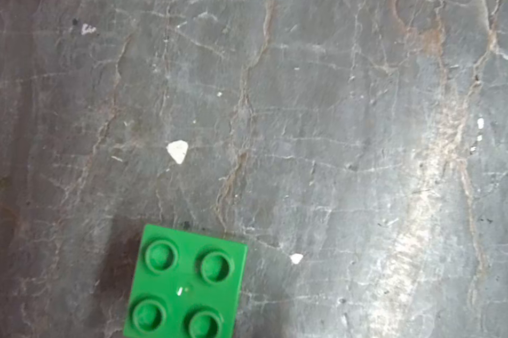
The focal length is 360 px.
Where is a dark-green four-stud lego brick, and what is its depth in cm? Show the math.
Position in the image: (186, 283)
Endpoints: (132, 279), (238, 300)
Size in pixels = √((238 − 132)² + (300 − 279)²) = 108 px
Physical size ≈ 3.1 cm
Distance = focal length × physical size / size in pixels = 360 × 3.1 / 108 = 10.3 cm
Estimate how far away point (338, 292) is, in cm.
14.7
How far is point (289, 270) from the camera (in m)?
0.146
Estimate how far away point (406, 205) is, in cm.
15.0
